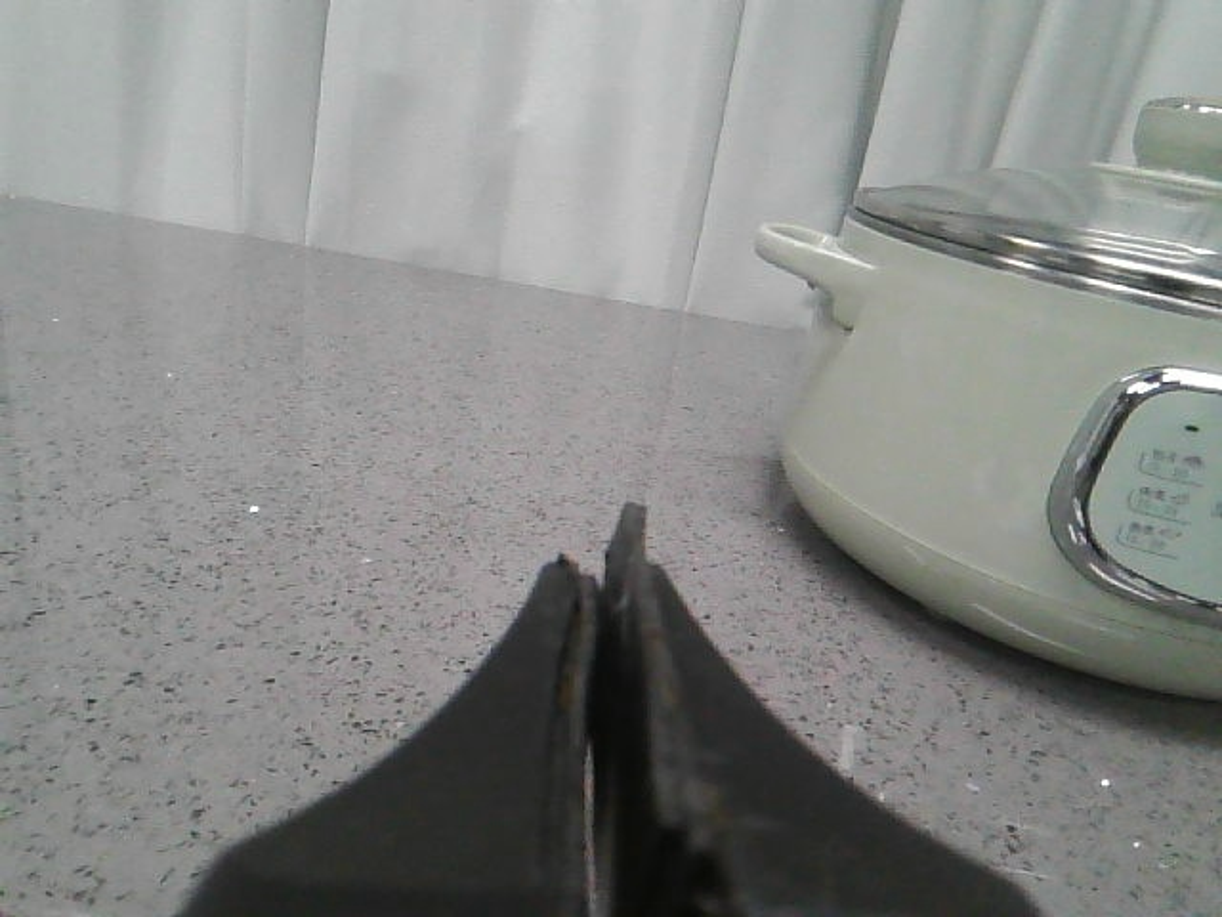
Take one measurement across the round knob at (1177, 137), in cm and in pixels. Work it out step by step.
Real size ~ 2.7 cm
Endpoints: (1177, 98), (1177, 172)
Size in the image = 172 - 98 = 74 px
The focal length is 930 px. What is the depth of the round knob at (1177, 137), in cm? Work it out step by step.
Depth = focal length * real size / size in the image = 930 * 2.7 / 74 = 33.9 cm
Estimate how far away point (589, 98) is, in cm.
73.8
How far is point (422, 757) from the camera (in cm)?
7.2
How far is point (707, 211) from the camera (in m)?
0.76
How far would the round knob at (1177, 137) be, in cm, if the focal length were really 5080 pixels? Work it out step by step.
Depth = focal length * real size / size in the image = 5080 * 2.7 / 74 = 185.4 cm
